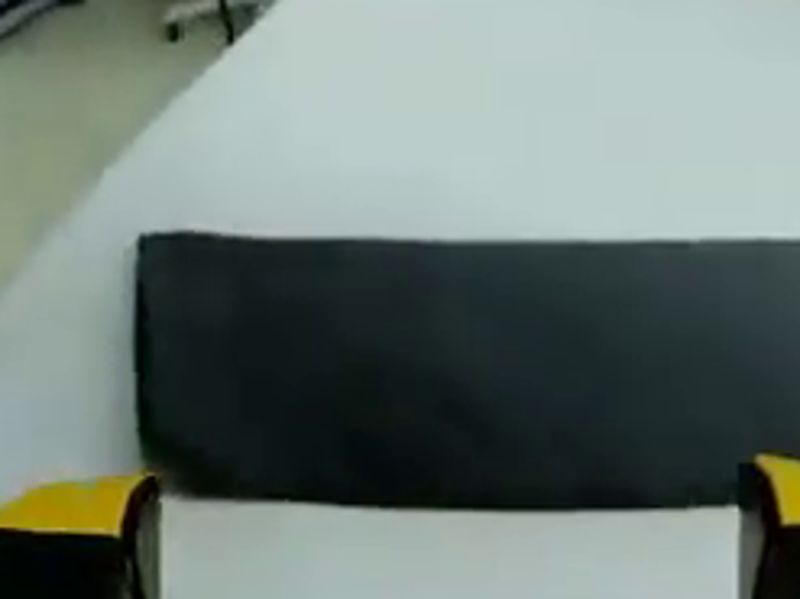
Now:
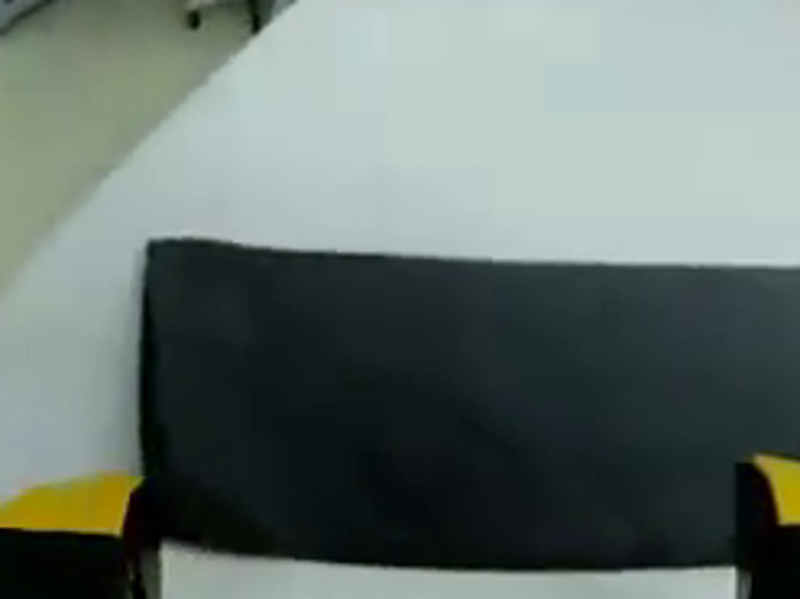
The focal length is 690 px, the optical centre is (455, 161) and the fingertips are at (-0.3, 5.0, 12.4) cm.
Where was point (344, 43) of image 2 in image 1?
[323, 45]
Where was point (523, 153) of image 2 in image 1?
[488, 142]
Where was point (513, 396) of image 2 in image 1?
[481, 362]
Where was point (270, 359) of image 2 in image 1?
[256, 341]
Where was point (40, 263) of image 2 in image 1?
[33, 270]
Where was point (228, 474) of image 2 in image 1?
[219, 439]
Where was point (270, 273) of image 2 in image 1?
[253, 261]
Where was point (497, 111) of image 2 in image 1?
[463, 104]
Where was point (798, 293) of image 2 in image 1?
[751, 262]
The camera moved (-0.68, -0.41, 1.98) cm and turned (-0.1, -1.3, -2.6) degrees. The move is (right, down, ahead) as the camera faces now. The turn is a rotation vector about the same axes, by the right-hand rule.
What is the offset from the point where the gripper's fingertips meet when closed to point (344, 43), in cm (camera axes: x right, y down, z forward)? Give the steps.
Same point in image 1: (323, 45)
Lens distortion: small
Corrected for the turn = (323, 45) rotated by (0.1, 1.3, 2.6) degrees = (345, 39)
Disparity in y = 39 - 43 = -4 px, too small to triangulate
Estimated depth ~ 32.3 cm
Right of the camera = (x - centre x) * depth / focal length = (344 - 455) * 32.3 / 690 = -5.2 cm
Down from the camera = (y - centre y) * depth / focal length = (43 - 161) * 32.3 / 690 = -5.5 cm
Offset = (right, down, depth) - fingertips = (-5.2, -5.5, 32.3) - (-0.3, 5.0, 12.4) = (-4.9, -10.5, 19.9) cm
Between the fingers? no
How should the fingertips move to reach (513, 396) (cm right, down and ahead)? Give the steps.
Same point in image 1: (481, 362)
Lens distortion: too large to triangulate
Estimated depth ~ 17.2 cm
Right of the camera ~ 1.5 cm
Down from the camera ~ 6.1 cm
Offset = (right, down, depth) - fingertips = (1.5, 6.1, 17.2) - (-0.3, 5.0, 12.4) = (1.8, 1.1, 4.8) cm
Between the fingers? no
